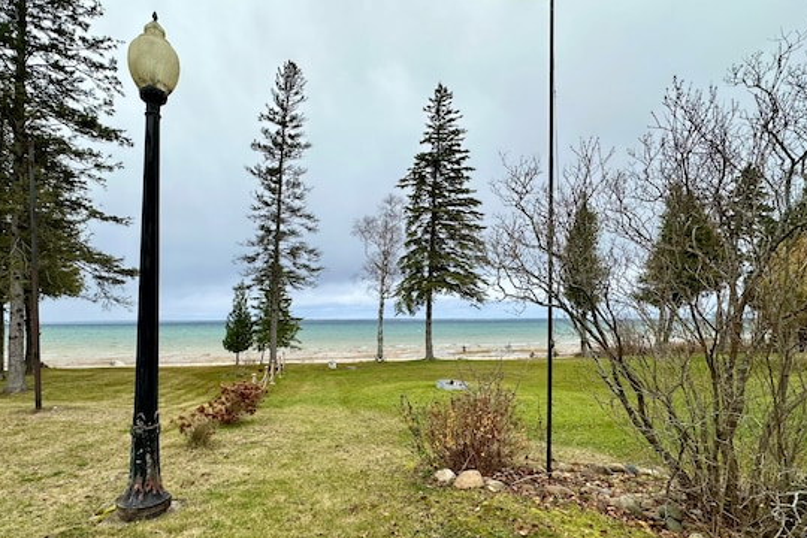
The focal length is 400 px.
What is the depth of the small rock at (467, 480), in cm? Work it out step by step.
Edges: (453, 483), (484, 479)
Actual size ~ 30.8 cm
Size in pixels = sqrt((484 - 453)**2 + (483 - 479)**2) = 31 px
Depth = focal length * actual size / size in pixels = 400 * 30.8 / 31 = 397.4 cm
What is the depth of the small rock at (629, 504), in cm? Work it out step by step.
Edges: (611, 499), (642, 508)
Actual size ~ 28.0 cm
Size in pixels = sqrt((642 - 611)**2 + (508 - 499)**2) = 32 px
Depth = focal length * actual size / size in pixels = 400 * 28.0 / 32 = 350.0 cm
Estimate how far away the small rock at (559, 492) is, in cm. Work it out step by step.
Edges: (543, 486), (574, 496)
Actual size ~ 30.3 cm
Size in pixels = sqrt((574 - 543)**2 + (496 - 486)**2) = 33 px
Depth = focal length * actual size / size in pixels = 400 * 30.3 / 33 = 367.3 cm
